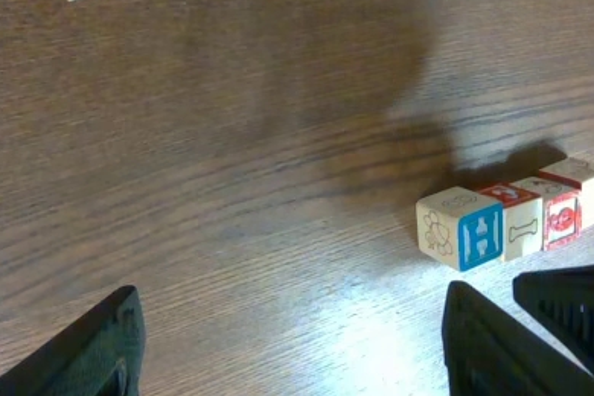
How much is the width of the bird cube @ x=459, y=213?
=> Close to 1.6 inches.
